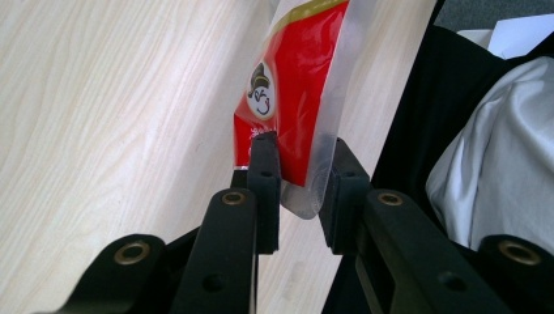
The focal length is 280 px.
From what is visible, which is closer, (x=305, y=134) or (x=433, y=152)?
(x=305, y=134)

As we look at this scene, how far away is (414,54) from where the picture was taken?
12.67 inches

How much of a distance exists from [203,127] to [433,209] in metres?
0.309

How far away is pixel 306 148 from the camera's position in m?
0.094

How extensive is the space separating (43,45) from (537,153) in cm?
52.4

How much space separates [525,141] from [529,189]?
0.049 meters

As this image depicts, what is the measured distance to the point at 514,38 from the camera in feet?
2.885

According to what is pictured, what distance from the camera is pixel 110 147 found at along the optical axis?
294mm

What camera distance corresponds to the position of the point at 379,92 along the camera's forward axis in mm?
314

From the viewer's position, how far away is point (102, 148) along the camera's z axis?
293 millimetres

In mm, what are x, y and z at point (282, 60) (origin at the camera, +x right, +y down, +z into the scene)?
(2, -32, 95)

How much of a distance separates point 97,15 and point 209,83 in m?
0.150

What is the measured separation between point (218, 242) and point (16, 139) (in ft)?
1.139

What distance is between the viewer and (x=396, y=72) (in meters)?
0.318

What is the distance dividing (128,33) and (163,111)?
3.95 inches

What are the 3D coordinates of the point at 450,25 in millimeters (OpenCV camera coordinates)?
(623, -475, 1013)

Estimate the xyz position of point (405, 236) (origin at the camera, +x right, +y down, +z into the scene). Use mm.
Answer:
(28, 17, 61)

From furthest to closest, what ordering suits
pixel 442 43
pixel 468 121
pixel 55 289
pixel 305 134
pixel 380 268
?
pixel 442 43 > pixel 468 121 > pixel 55 289 > pixel 305 134 > pixel 380 268

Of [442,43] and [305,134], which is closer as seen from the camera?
[305,134]

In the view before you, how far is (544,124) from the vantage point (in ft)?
0.952

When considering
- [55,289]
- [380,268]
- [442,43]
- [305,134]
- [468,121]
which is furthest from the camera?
[442,43]

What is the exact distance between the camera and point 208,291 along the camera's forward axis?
51mm

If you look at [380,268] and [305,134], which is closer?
[380,268]
